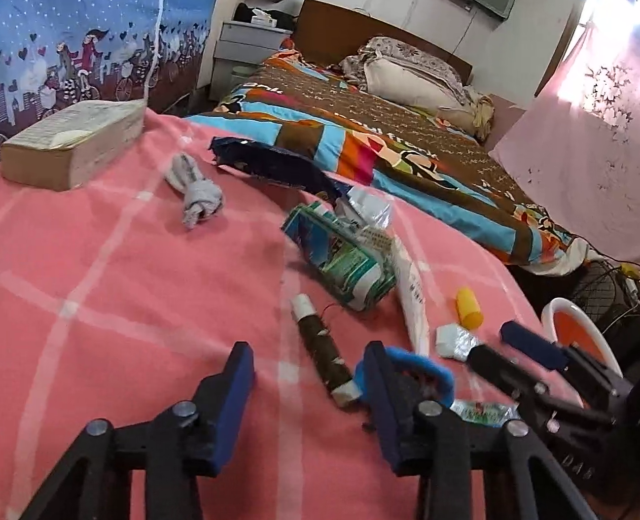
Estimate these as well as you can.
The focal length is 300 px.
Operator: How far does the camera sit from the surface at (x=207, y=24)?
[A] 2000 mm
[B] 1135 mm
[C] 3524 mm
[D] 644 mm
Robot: B
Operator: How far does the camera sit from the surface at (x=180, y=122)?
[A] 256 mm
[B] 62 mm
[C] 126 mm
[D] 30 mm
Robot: A
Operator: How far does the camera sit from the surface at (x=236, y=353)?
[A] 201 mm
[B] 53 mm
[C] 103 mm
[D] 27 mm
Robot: C
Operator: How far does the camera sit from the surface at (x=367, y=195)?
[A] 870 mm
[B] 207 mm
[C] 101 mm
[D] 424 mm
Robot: B
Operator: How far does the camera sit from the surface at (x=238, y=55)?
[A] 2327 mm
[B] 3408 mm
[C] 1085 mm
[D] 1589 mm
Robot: D
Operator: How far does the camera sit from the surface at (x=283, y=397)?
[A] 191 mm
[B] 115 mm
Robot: B
